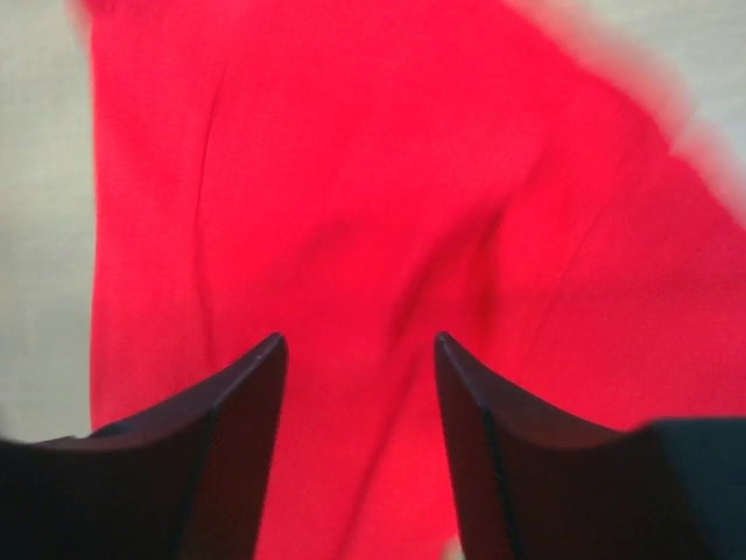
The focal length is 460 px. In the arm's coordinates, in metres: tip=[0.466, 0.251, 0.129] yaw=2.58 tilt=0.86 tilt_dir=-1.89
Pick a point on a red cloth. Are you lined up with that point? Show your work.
Red cloth: pixel (361, 177)
Spot straight below the gripper: (416, 309)
Offset right in the image ≈ -0.031 m
Offset up in the image ≈ 0.073 m
Image right, in the arm's axes = (cos(yaw), sin(yaw)) = (cos(2.58), sin(2.58)) = (-0.846, 0.533)
Image up, in the arm's axes = (-sin(yaw), cos(yaw)) = (-0.533, -0.846)
Move = offset right × image right + offset up × image up = -0.031 × (-0.846, 0.533) + 0.073 × (-0.533, -0.846) = (-0.013, -0.078) m
New position = tip + move = (0.466, 0.251) + (-0.013, -0.078) = (0.453, 0.173) m
Distance to move = √((-0.013)² + (-0.078)²) = 0.079 m
Lined up (within 0.02 m)? 0.079 ≥ 0.02, so no
